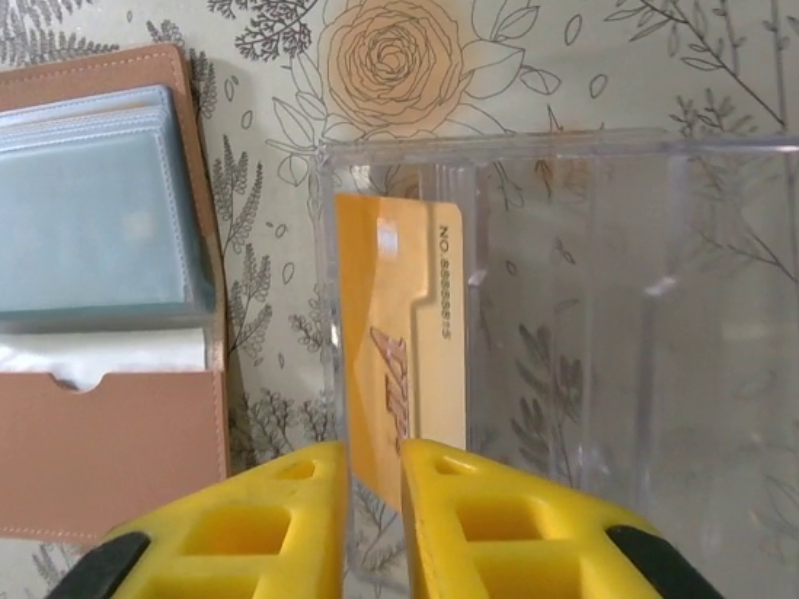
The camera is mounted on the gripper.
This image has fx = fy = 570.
The distance separating the credit card at 400,339 from the fingertips is 4.7 centimeters.
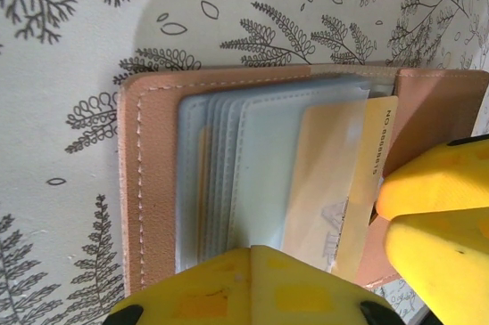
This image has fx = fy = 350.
The distance separating the card holder at 149,182 from the fingertips is 3.8 centimeters.
